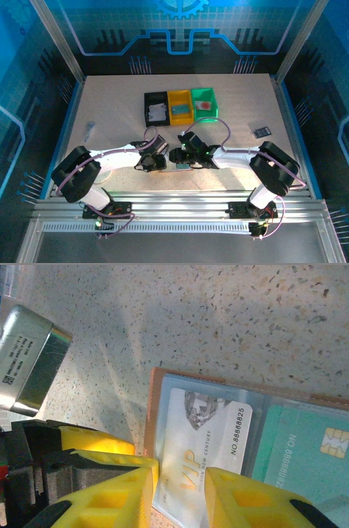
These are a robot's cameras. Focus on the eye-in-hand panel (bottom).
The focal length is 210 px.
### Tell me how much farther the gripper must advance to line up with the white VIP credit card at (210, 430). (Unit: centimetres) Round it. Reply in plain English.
For the fingertips to be even with the white VIP credit card at (210, 430), the arm must advance 4 centimetres.

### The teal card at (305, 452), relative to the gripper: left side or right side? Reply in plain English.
Compared with the jaws, the teal card at (305, 452) is off to the right.

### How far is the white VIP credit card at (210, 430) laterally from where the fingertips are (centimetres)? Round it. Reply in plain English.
To be in line with the white VIP credit card at (210, 430), the fingertips should slide 2 centimetres to the right.

